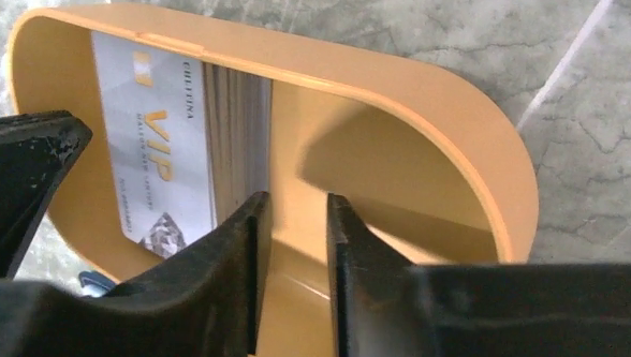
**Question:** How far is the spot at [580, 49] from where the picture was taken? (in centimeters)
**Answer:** 10.6 cm

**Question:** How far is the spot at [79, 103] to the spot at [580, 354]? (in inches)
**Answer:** 8.1 in

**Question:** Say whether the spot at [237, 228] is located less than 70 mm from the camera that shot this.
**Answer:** no

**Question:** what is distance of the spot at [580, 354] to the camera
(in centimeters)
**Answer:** 3.1 cm

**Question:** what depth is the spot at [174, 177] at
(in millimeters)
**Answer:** 160 mm

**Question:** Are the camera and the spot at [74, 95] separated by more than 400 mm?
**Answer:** no

